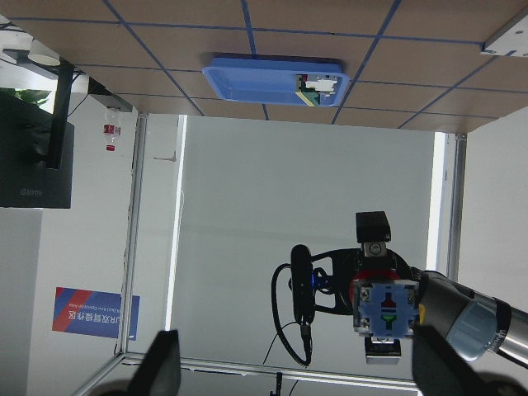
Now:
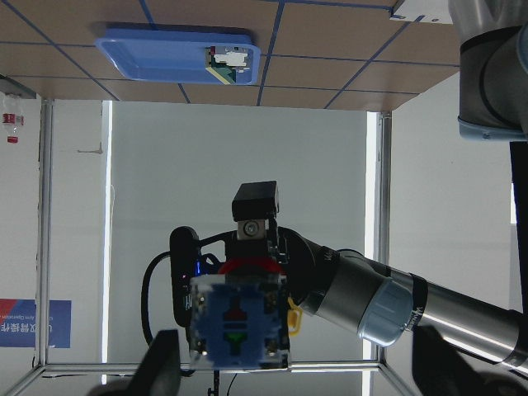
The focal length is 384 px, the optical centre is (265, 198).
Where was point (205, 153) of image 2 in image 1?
[270, 165]
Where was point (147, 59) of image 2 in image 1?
[240, 83]
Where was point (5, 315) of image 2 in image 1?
[81, 305]
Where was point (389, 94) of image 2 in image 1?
[467, 117]
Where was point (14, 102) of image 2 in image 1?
[114, 115]
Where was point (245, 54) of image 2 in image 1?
[334, 81]
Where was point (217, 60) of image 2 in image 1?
[307, 86]
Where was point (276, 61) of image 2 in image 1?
[360, 86]
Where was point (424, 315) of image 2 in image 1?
[506, 338]
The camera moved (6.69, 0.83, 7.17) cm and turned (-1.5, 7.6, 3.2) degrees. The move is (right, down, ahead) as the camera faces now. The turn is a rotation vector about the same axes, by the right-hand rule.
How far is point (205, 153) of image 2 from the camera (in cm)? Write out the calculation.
Match in image 1: (270, 165)
Lens distortion: small
Without the rotation = (270, 165) rotated by (1.5, -7.6, -3.2) degrees = (217, 156)
Disparity in x = 217 - 205 = 12 px
Pixels from centre = 217 - 265 = -48 px
Depth = (focal length * move right - pixels from centre * move ahead) / disparity = (384 * 6.69 - (-48) * 7.17) / 12 = (2568.96 - (-344.16)) / 12 = 2913.12 / 12 = 242.8 cm
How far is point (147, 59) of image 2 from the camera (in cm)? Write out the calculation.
Match in image 1: (240, 83)
Lens distortion: small
Without the rotation = (240, 83) rotated by (1.5, -7.6, -3.2) degrees = (181, 73)
Disparity in x = 181 - 147 = 34 px
Pixels from centre = 181 - 265 = -84 px
Depth = (focal length * move right - pixels from centre * move ahead) / disparity = (384 * 6.69 - (-84) * 7.17) / 34 = (2568.96 - (-602.28)) / 34 = 3171.24 / 34 = 93.3 cm
